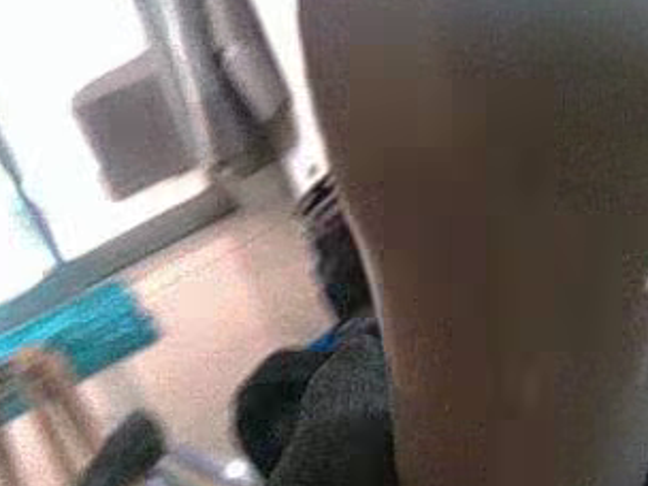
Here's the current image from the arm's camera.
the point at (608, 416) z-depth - 0.054m
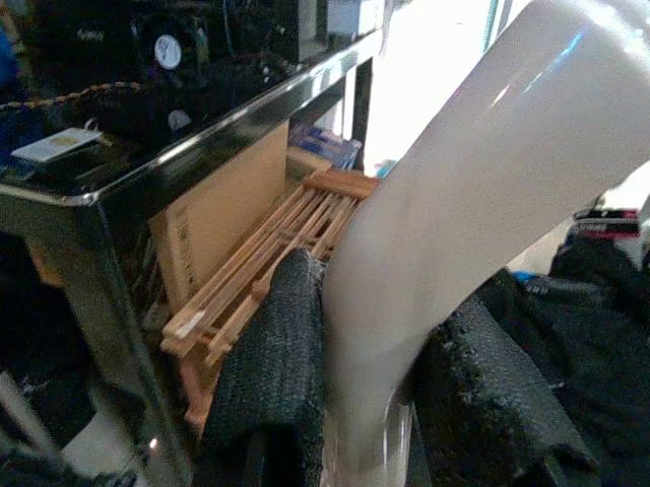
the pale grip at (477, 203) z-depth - 0.060m
